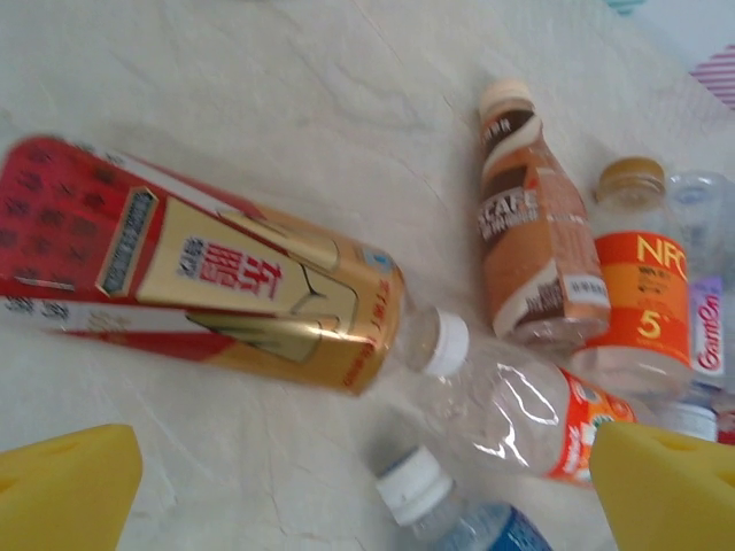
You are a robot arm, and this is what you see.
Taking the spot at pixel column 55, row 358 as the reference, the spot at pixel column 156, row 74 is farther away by 4 centimeters.
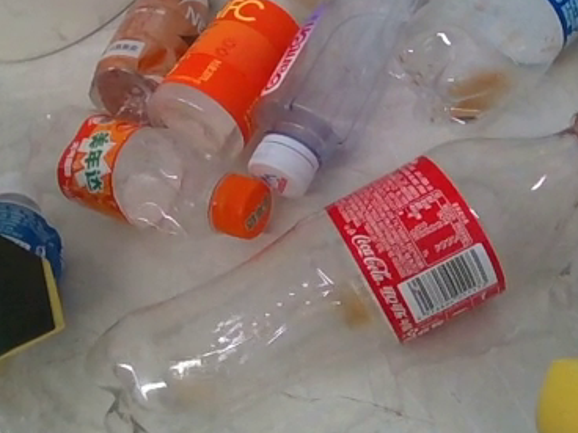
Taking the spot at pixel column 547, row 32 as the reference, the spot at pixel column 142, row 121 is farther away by 7 centimeters.
